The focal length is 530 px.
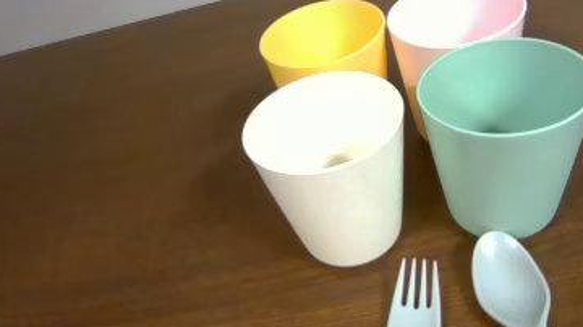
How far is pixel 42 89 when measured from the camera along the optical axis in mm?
562

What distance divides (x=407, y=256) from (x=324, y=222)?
5.9 centimetres

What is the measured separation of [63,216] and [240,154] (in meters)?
0.135

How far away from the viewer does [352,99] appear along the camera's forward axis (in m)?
0.278

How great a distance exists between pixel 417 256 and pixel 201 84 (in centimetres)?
27.7

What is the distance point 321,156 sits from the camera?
30.1 cm

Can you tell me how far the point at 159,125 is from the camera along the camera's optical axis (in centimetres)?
44.9

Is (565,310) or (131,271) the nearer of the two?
(565,310)

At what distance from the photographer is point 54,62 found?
0.608 metres

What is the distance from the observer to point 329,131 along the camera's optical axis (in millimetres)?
293

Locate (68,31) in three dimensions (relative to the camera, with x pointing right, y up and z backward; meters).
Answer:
(-0.261, 0.155, -0.645)

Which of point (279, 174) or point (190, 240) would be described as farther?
point (190, 240)

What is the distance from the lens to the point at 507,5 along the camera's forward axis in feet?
0.971

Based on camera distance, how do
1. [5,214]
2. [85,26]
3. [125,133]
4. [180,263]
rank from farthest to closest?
[85,26], [125,133], [5,214], [180,263]

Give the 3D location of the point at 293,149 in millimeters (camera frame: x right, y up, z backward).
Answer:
(2, 7, -285)

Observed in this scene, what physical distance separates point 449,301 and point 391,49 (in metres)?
0.247

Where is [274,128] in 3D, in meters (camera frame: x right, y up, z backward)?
(-0.008, 0.018, -0.272)

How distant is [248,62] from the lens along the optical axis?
1.598 feet

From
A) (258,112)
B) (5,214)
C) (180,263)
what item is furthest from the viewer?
(5,214)

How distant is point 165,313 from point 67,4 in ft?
1.506

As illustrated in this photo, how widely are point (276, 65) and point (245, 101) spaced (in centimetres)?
14.4

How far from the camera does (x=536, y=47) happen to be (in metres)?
0.250

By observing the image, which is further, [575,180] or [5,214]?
[5,214]
